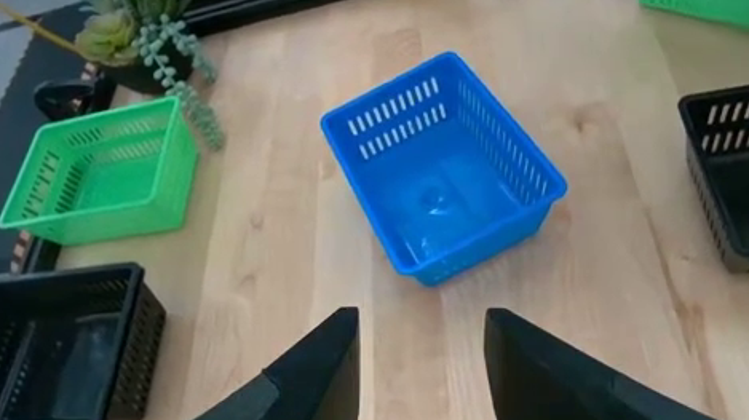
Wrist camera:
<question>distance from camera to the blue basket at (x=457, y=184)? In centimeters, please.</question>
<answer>around 39.0 cm</answer>
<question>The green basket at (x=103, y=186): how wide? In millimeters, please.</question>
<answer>around 155 mm</answer>
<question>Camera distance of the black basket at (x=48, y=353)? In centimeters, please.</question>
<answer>around 40.8 cm</answer>
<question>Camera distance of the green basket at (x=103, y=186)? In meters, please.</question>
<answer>around 0.488 m</answer>
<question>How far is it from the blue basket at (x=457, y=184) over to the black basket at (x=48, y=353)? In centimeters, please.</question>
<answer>around 34.8 cm</answer>
